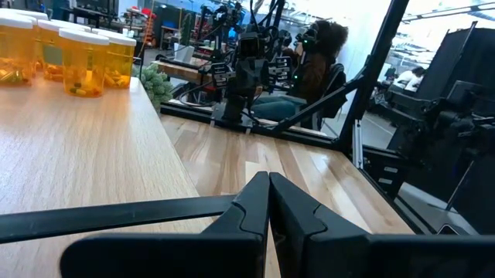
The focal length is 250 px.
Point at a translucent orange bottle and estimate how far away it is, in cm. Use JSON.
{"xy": [85, 45], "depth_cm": 28.6}
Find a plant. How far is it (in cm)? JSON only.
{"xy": [158, 87], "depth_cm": 59.2}
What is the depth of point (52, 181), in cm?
15.5
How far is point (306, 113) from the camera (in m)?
0.744
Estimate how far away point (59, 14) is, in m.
4.550
